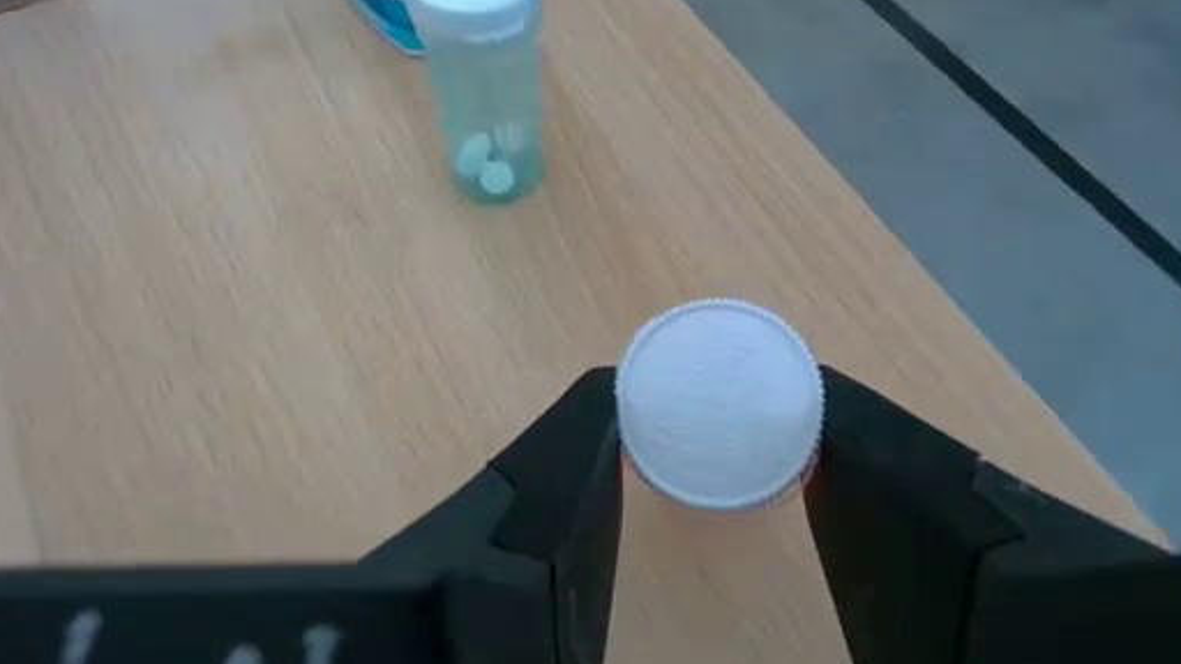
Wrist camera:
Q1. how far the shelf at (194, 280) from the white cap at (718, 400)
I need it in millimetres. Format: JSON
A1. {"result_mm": 138}

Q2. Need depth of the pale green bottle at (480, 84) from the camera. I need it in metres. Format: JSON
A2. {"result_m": 0.152}

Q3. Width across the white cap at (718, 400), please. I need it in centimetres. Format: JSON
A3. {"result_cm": 2.5}

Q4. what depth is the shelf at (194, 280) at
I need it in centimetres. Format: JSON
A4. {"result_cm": 17.0}

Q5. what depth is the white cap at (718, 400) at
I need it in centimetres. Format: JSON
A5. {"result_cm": 9.2}

